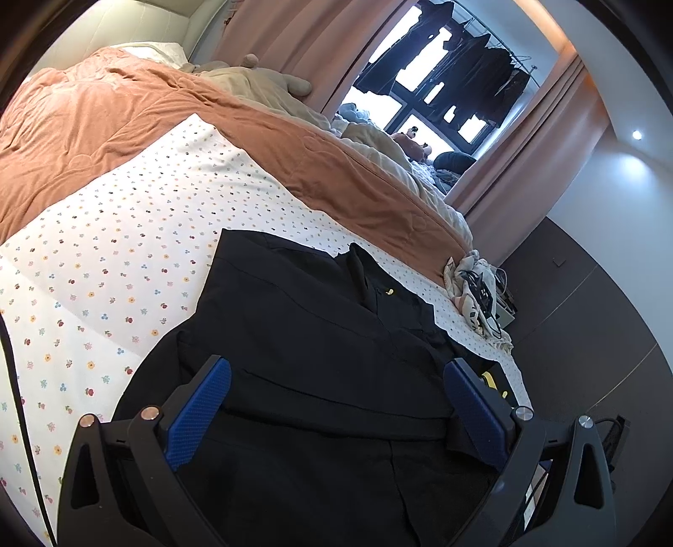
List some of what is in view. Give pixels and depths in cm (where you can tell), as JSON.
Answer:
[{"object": "orange-brown quilt", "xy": [125, 126]}, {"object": "window", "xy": [434, 92]}, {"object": "flower-print bed sheet", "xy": [105, 261]}, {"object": "black garment", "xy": [311, 349], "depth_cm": 28.4}]

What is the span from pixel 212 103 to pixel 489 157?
4.779 ft

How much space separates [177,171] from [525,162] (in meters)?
1.788

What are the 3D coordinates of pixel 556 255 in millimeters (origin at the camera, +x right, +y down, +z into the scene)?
(1604, -214, 1357)

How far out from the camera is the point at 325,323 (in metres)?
0.331

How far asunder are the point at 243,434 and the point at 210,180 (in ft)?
1.460

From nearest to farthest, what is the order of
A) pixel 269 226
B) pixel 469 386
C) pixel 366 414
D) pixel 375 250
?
pixel 469 386 → pixel 366 414 → pixel 269 226 → pixel 375 250

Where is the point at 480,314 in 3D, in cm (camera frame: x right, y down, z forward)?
(43.9, 8.9, 68.9)

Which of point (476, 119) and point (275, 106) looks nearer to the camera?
point (275, 106)

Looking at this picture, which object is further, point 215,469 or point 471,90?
point 471,90

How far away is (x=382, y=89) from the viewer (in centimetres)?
137.1

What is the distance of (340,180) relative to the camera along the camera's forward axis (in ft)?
2.054

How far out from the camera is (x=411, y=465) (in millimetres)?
237

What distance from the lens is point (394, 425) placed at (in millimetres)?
263

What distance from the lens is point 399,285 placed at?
55.9 cm

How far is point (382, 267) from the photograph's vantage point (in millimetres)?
601

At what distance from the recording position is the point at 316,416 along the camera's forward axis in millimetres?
226

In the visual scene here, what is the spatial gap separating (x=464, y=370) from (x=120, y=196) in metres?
0.447
